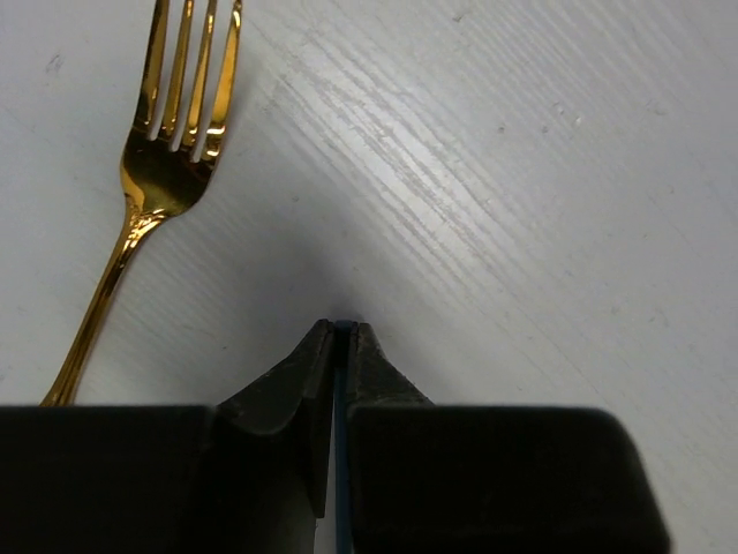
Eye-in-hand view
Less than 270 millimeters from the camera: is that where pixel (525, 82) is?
Yes
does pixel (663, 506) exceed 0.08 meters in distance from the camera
Yes
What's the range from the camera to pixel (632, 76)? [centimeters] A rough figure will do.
14 centimeters
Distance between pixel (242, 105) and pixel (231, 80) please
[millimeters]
8 millimeters
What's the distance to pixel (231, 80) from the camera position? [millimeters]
132 millimeters
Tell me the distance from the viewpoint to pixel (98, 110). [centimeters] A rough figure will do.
13 centimeters
